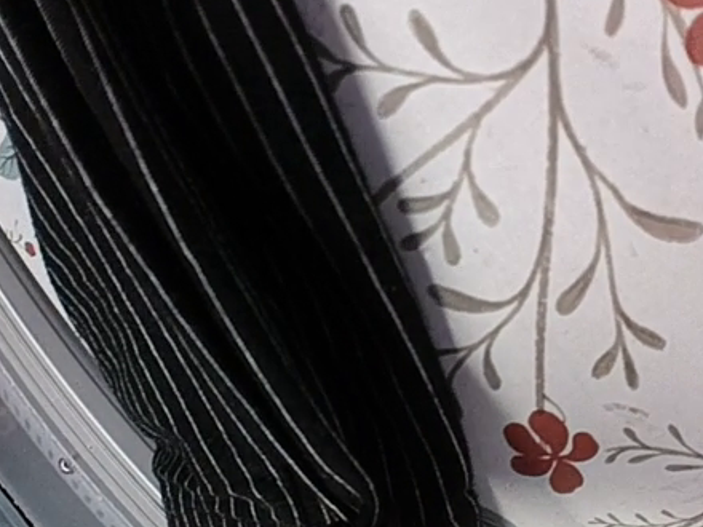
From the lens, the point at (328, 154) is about 7.6 centimetres away.
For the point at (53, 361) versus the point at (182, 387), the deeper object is the point at (53, 361).
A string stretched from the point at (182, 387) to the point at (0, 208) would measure 12.9 centimetres.
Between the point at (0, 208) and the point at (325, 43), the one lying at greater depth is the point at (0, 208).
